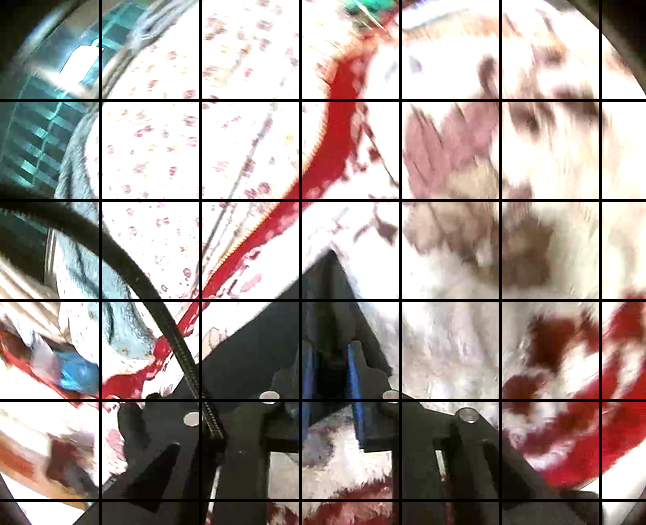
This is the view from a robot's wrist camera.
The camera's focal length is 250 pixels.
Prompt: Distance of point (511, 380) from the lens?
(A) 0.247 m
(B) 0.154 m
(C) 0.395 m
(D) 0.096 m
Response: (D)

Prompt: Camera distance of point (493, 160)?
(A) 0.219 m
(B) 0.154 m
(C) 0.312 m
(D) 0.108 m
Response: (D)

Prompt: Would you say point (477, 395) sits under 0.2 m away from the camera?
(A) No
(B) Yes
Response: (B)

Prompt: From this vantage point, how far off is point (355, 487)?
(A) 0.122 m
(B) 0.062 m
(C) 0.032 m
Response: (A)

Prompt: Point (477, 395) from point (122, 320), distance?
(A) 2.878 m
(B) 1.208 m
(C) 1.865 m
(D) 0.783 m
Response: (D)

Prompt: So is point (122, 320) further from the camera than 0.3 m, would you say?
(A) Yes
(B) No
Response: (A)

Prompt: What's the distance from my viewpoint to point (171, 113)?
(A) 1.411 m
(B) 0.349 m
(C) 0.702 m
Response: (B)

